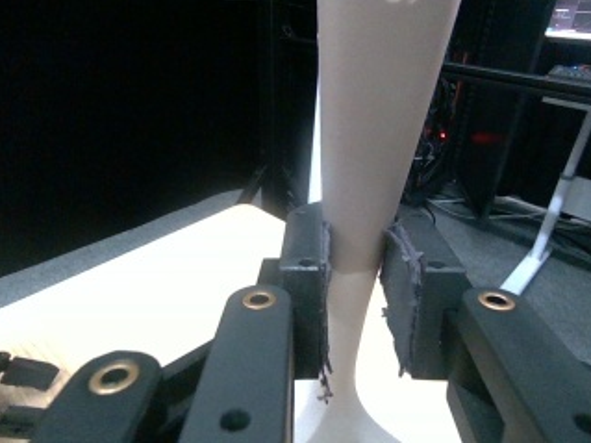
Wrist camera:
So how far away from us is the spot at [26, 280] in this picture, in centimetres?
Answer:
146.3 cm.
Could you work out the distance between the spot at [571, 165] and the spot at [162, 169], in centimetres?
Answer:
152.1 cm.
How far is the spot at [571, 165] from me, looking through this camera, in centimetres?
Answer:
135.0 cm.
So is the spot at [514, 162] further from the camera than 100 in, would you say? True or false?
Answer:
False.
